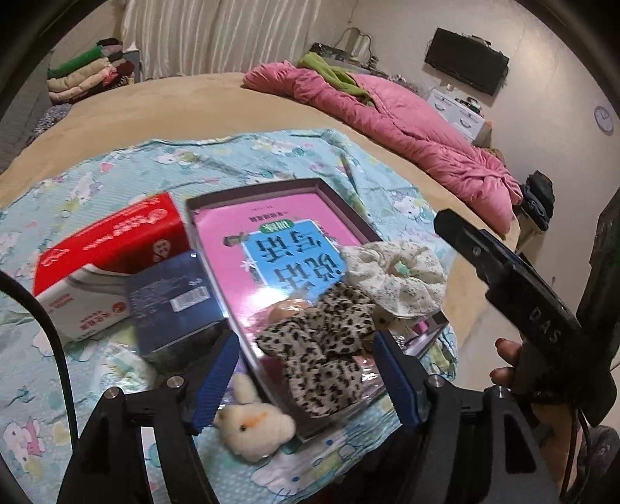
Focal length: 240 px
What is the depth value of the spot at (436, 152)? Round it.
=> 60 centimeters
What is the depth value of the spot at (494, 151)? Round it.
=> 130 centimeters
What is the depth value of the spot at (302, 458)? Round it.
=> 16 centimeters
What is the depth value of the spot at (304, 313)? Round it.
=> 19 centimeters
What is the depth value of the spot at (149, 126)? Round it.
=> 46 centimeters
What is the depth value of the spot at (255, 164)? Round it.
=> 42 centimeters
